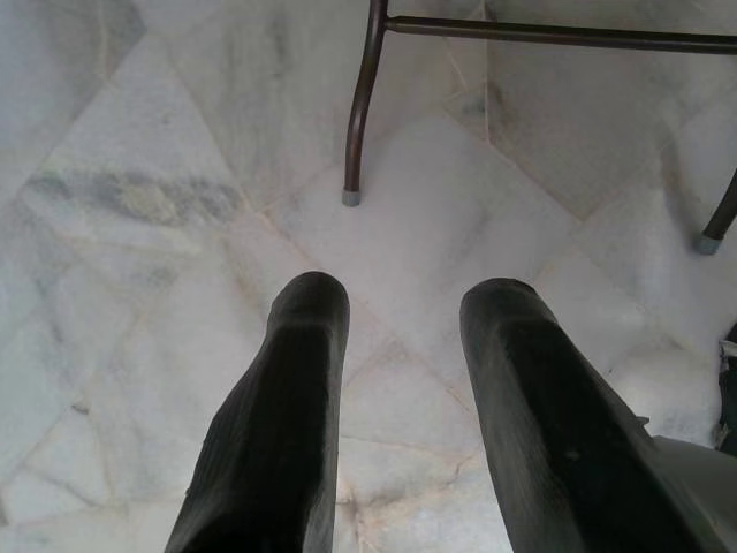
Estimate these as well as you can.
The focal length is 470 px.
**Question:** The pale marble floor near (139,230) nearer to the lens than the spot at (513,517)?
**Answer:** no

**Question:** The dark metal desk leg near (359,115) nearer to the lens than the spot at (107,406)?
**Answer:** yes

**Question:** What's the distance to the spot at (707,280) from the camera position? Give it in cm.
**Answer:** Its depth is about 61 centimeters.

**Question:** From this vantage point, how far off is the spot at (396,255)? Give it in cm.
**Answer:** Somewhere near 68 centimeters.

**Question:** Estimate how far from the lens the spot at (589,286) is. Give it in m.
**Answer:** Around 0.63 meters.

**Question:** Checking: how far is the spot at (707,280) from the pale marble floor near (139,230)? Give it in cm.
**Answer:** roughly 83 centimeters

